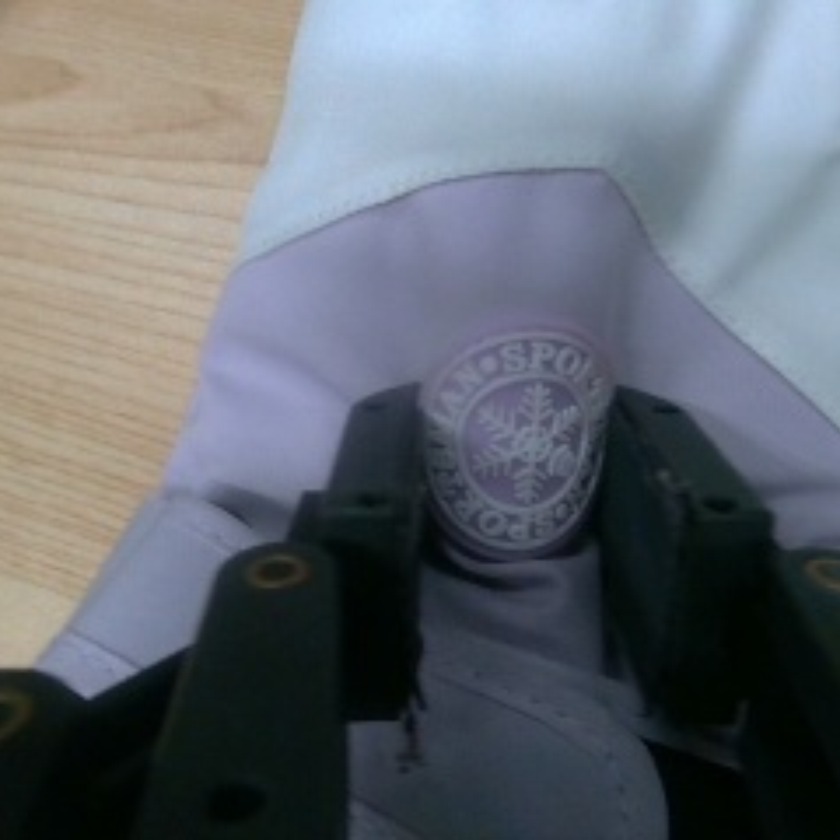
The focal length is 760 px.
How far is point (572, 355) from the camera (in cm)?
8.2
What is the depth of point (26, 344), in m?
0.14
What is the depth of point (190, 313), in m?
0.14
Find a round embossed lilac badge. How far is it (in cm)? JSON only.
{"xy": [516, 400], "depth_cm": 8.3}
